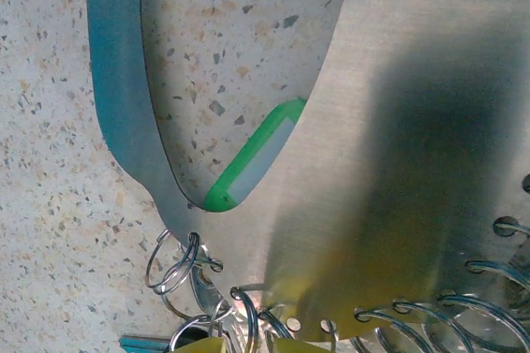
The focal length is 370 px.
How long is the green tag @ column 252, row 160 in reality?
4.0 cm
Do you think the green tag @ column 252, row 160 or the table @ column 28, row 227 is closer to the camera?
the green tag
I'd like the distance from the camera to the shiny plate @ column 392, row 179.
8.1 cm
